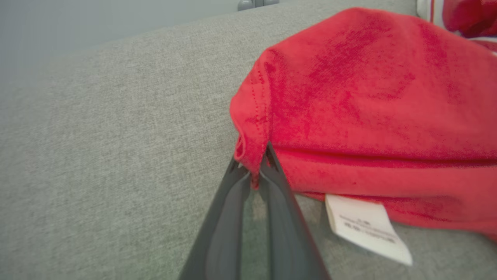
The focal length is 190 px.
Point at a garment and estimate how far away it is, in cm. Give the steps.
Location: (366, 95)
Opposite edges: (358, 198), (392, 13)
Apparent span = sqrt((392 - 358)^2 + (198 - 13)^2) = 188 px
True span: about 9.6 cm
Distance from the camera = focal length * true span / apparent span = 190 * 9.6 / 188 = 9.7 cm
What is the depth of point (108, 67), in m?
0.16
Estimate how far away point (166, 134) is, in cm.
12.0
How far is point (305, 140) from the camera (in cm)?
10.0
